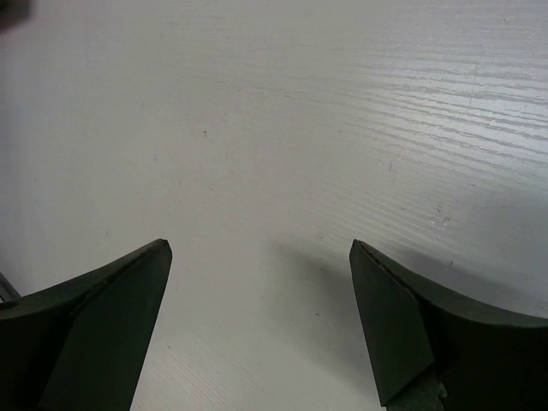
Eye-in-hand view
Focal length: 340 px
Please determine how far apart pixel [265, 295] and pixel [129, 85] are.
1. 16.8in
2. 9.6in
2
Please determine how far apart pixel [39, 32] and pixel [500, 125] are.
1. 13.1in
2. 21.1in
2
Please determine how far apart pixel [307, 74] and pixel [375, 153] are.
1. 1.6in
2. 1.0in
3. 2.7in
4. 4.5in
3
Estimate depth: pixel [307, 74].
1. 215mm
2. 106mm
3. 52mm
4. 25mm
1
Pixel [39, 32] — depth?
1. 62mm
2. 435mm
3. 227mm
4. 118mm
2
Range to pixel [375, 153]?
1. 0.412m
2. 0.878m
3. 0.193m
3
